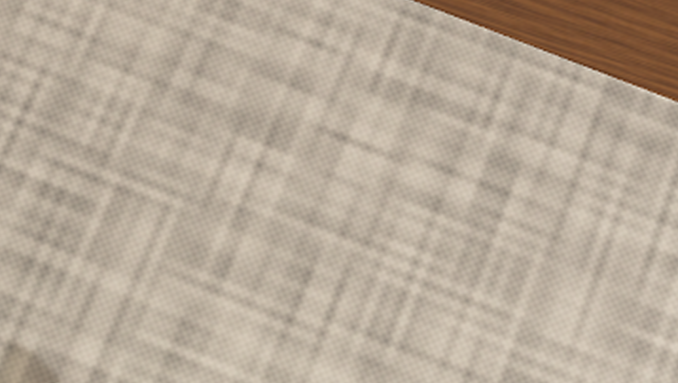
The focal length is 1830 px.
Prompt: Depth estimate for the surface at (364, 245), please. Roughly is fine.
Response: 57 cm

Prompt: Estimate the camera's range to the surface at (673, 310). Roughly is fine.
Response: 57 cm

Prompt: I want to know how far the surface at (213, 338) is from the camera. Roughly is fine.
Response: 55 cm

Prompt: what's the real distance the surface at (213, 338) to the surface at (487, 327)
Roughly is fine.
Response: 8 cm

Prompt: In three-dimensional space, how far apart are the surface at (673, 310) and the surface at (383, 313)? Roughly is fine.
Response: 9 cm

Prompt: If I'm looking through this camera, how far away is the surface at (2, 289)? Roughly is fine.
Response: 55 cm

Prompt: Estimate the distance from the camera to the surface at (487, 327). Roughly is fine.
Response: 56 cm

